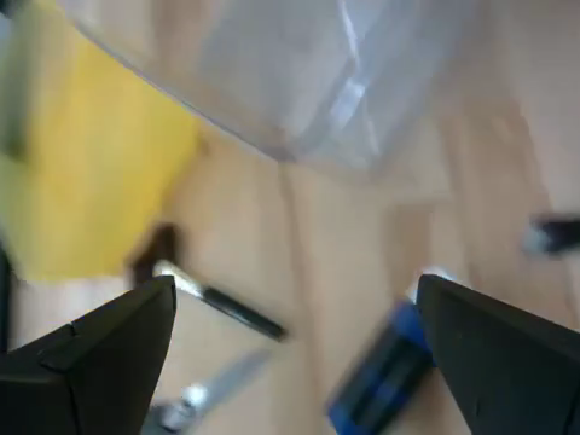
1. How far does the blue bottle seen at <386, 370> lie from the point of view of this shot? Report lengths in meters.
The blue bottle seen at <386, 370> sits about 0.202m away.
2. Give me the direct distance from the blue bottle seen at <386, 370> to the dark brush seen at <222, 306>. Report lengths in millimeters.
Close to 123mm.
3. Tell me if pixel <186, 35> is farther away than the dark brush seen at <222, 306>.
yes
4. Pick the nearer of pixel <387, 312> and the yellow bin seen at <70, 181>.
Pretty sure it's pixel <387, 312>.
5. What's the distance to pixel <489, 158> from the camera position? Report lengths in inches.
Looks like 8.8in.
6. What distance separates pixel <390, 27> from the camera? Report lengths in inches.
Roughly 10.3in from the viewpoint.
